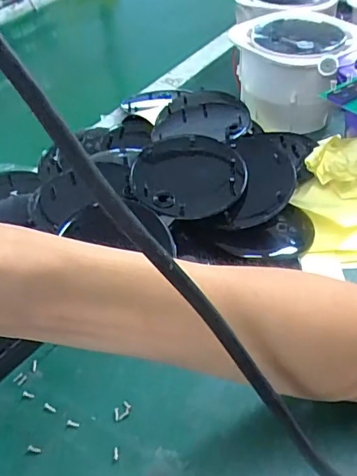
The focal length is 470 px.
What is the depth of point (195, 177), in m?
0.417
